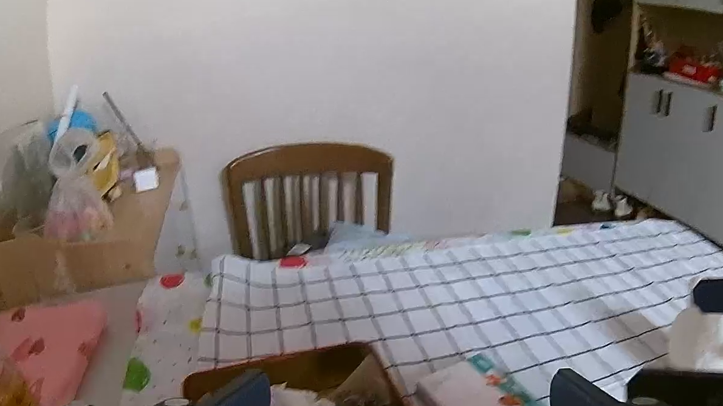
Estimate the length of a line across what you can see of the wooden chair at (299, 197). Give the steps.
Physical size ≈ 46.6 cm
Edges: (226, 212), (392, 179)
Apparent size = sqrt((392 - 226)^2 + (212 - 179)^2) = 169 px
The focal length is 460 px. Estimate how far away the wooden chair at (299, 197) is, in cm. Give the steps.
Distance = focal length * physical size / apparent size = 460 * 46.6 / 169 = 126.8 cm
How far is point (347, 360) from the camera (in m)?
0.428
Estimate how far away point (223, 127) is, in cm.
112.3
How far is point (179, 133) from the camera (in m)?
1.083
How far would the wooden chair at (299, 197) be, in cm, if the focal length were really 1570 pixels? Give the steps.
Distance = focal length * physical size / apparent size = 1570 * 46.6 / 169 = 432.9 cm
